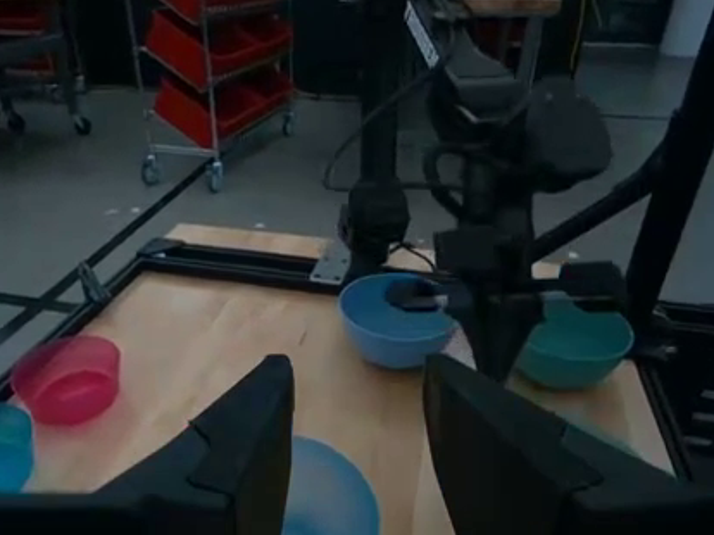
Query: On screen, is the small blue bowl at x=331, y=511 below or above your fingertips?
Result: In the frame, the small blue bowl at x=331, y=511 is below the fingertips.
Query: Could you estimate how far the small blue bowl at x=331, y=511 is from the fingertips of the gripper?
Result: Around 42 centimetres, I'd say.
